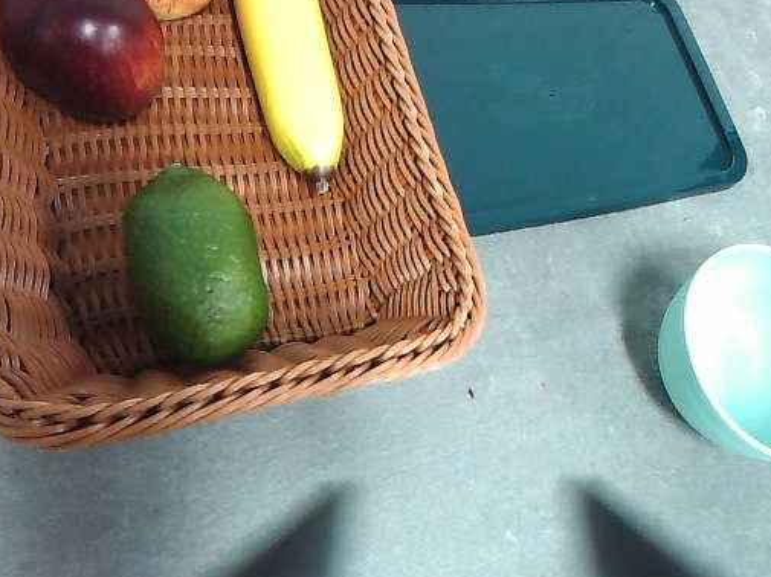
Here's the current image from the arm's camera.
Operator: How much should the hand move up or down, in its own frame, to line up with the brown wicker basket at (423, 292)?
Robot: 2.3 cm down
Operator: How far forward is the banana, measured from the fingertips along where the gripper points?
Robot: 24.7 cm
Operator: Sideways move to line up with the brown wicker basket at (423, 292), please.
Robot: 1.9 cm to the left
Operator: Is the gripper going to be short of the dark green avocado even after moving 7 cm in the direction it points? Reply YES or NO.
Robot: YES
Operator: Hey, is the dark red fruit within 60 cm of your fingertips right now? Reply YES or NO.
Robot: YES
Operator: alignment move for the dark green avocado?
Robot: 10.5 cm to the left; 0.1 cm up
